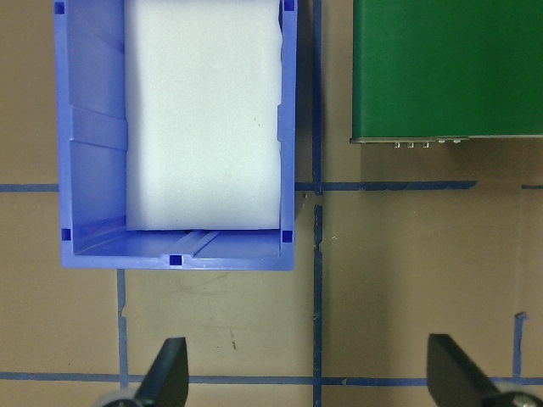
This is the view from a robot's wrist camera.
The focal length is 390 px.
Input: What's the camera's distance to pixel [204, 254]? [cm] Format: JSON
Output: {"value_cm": 33.7}
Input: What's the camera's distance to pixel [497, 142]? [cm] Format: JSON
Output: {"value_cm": 44.6}
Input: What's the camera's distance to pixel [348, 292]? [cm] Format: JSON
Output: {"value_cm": 46.7}
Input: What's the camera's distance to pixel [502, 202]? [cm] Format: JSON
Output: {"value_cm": 45.0}
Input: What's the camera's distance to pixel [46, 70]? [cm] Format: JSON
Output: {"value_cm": 46.7}
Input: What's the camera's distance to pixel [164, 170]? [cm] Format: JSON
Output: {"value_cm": 43.6}
